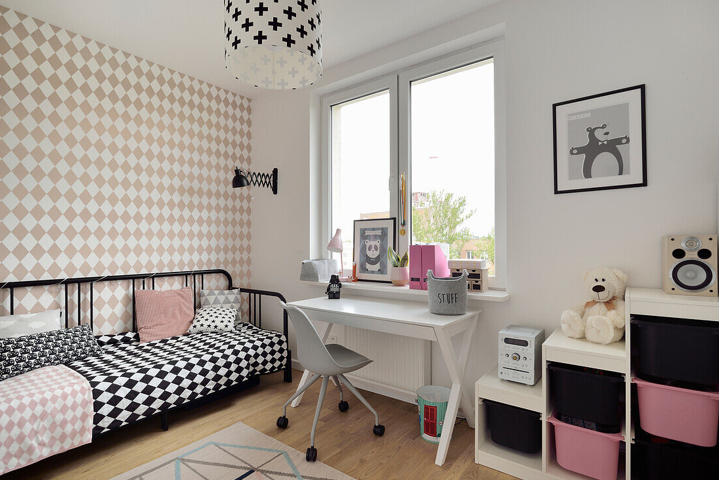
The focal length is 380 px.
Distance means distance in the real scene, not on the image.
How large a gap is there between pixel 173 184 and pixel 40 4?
1.42 meters

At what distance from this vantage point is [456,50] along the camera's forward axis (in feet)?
8.79

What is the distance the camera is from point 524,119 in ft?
7.48

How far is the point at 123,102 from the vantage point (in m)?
3.02

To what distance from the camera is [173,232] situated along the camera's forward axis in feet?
10.9

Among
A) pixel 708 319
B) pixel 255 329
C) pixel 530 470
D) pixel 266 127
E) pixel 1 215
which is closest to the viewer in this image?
pixel 708 319

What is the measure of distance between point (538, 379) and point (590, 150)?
125 centimetres

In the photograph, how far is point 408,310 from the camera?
2.40 metres

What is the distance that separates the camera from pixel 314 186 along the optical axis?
3.44 m

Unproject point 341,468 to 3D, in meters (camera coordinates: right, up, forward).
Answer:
(-0.09, -1.16, 1.95)

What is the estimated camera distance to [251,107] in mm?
3980

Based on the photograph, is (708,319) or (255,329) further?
(255,329)

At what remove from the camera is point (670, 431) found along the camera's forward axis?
61.1 inches

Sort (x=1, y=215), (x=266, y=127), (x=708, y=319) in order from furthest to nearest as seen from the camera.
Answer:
(x=266, y=127), (x=1, y=215), (x=708, y=319)

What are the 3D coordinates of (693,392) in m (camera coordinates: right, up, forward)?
(1.31, -0.60, 1.50)

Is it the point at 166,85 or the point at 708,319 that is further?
the point at 166,85

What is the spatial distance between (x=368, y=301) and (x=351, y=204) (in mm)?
952

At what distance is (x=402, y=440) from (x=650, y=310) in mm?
1443

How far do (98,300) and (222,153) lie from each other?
65.0 inches

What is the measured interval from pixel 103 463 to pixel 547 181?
113 inches

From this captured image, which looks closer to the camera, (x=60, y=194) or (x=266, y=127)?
(x=60, y=194)

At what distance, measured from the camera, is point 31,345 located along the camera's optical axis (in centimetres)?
225

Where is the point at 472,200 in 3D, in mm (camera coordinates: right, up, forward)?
(772, 270, 2622)
